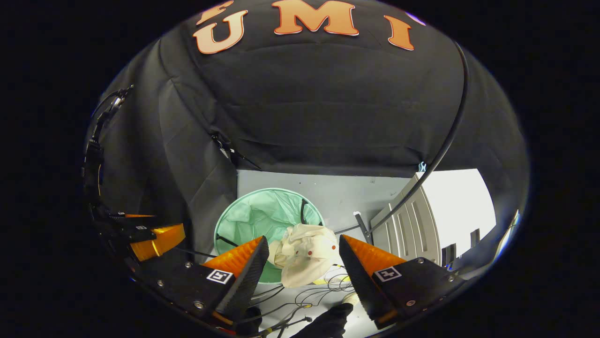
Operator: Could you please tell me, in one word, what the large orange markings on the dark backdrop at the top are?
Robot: Letters
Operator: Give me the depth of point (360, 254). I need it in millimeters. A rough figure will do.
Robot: 100 millimetres.
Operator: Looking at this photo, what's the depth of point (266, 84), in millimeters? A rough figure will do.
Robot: 592 millimetres from the camera.
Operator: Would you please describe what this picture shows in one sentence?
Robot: A wide-angle view shows a gripper with orange and black fingers around a cream-coloured soft item, with a round green mesh container, some cables and a dark backdrop with large letters beyond.
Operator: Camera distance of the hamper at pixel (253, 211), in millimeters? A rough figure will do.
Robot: 595 millimetres.
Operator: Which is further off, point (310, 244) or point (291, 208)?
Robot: It would be point (291, 208).
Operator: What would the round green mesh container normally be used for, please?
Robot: It is normally used for holding laundry or other loose items.
